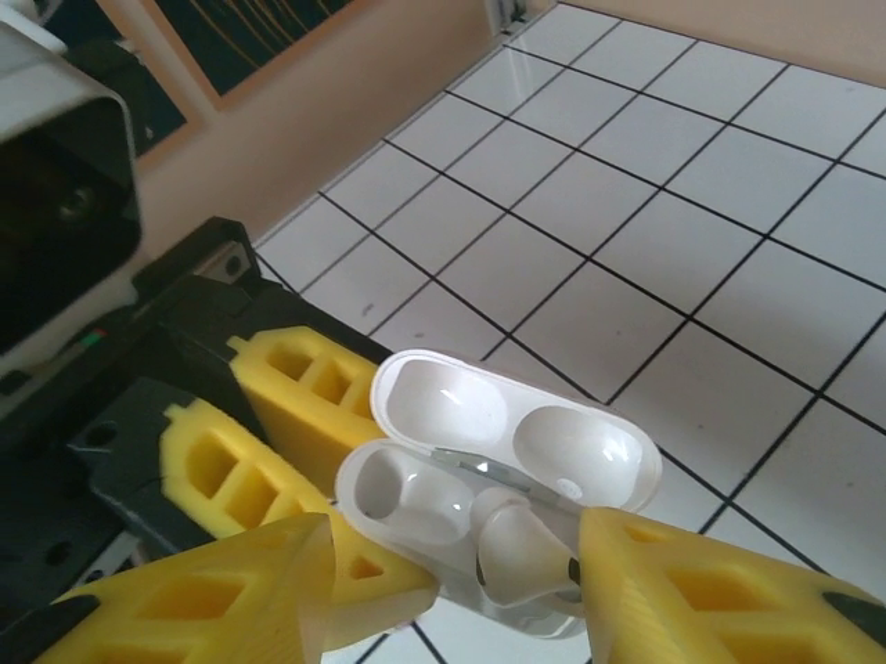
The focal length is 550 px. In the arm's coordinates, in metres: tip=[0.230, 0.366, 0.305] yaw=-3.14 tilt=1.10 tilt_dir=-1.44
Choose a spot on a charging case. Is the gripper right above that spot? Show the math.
Charging case: at (472, 429)
Spot straight below the gripper: (470, 555)
Gap right in the picture ≈ 0.002 m
Gap up in the picture ≈ 0.024 m
Picture right, in the arm's axes = (cos(yaw), sin(yaw)) = (cos(-3.14), sin(-3.14)) = (-1.000, -0.002)
Picture up, in the arm's axes = (-sin(yaw), cos(yaw)) = (0.002, -1.000)
Move = gap right × picture right + gap up × picture up = 0.002 × (-1.000, -0.002) + 0.024 × (0.002, -1.000) = (-0.002, -0.024) m
New position = tip + move = (0.230, 0.366) + (-0.002, -0.024) = (0.228, 0.342) m
Length of the move = √((-0.002)² + (-0.024)²) = 0.024 m
Lined up (within 0.02 m)? 0.024 ≥ 0.02, so no
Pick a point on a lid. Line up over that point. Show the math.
Lid: at (435, 400)
Spot straight below the gripper: (470, 555)
Gap right in the picture ≈ -0.005 m
Gap up in the picture ≈ 0.030 m
Picture right, in the arm's axes = (cos(yaw), sin(yaw)) = (cos(-3.14), sin(-3.14)) = (-1.000, -0.002)
Picture up, in the arm's axes = (-sin(yaw), cos(yaw)) = (0.002, -1.000)
Move = gap right × picture right + gap up × picture up = -0.005 × (-1.000, -0.002) + 0.030 × (0.002, -1.000) = (0.005, -0.030) m
New position = tip + move = (0.230, 0.366) + (0.005, -0.030) = (0.235, 0.336) m
Length of the move = √(0.005² + (-0.030)²) = 0.030 m
Lined up before moving (within 0.02 m)? 0.030 ≥ 0.02, so no
